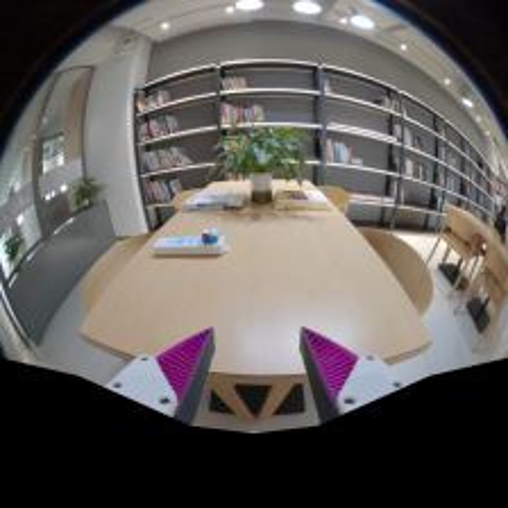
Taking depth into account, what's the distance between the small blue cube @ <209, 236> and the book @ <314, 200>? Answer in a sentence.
They're about 0.468 meters apart.
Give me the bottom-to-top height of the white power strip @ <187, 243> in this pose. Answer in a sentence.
I'd say 0.031 meters.
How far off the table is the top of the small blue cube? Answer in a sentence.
Its top is 0.057 meters up.
